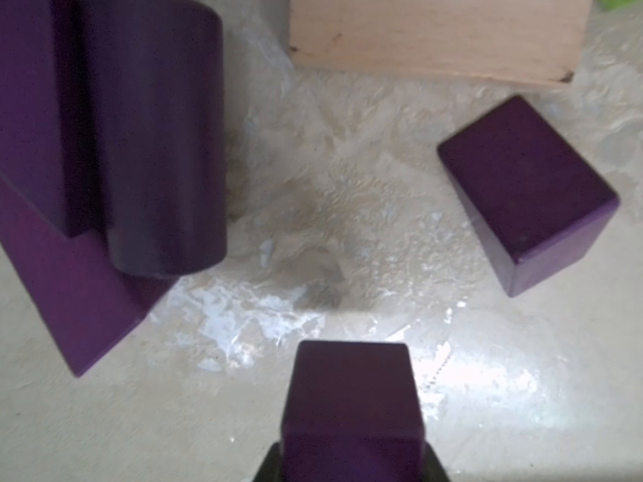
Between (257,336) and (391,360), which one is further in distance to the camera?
(257,336)

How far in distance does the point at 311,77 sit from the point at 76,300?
8.7 cm

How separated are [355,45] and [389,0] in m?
0.012

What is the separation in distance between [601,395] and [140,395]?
17.7cm

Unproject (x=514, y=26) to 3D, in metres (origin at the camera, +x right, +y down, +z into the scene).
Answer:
(0.048, -0.050, 0.089)

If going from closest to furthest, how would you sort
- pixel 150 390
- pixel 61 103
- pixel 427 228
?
1. pixel 61 103
2. pixel 427 228
3. pixel 150 390

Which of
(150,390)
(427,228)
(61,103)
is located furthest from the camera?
(150,390)

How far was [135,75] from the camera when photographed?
83 millimetres

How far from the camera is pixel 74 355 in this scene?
10.8 centimetres

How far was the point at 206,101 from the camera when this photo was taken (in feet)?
0.305

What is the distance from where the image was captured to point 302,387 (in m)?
0.084

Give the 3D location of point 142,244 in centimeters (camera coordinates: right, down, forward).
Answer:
(-4.3, 0.1, 9.4)

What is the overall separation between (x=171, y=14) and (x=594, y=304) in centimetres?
15.2

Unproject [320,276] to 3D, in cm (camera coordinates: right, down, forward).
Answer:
(0.0, 1.1, 12.6)

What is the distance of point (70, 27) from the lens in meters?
0.084

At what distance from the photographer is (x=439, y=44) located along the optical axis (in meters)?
0.092

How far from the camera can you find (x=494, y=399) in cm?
13.8

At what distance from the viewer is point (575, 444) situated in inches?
5.61

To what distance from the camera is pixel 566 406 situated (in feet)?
0.452

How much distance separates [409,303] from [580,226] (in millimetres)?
58

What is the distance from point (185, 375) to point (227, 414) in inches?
0.85

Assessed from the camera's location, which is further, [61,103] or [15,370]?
[15,370]

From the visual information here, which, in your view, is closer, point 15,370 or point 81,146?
point 81,146
